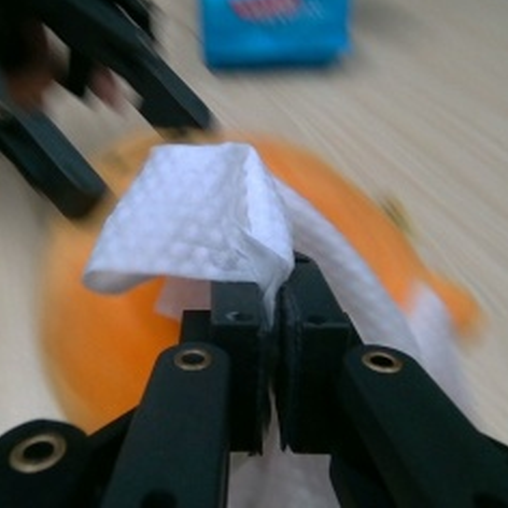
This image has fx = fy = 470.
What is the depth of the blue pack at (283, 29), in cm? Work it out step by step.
Real span ≈ 10.7 cm
Opposite edges: (203, 29), (347, 29)
Span in the image = 347 − 203 = 144 px
Depth = focal length × real span ÷ span in the image = 470 × 10.7 ÷ 144 = 34.9 cm
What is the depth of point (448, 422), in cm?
5.4
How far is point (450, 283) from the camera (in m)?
0.231
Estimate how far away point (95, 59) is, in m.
0.191
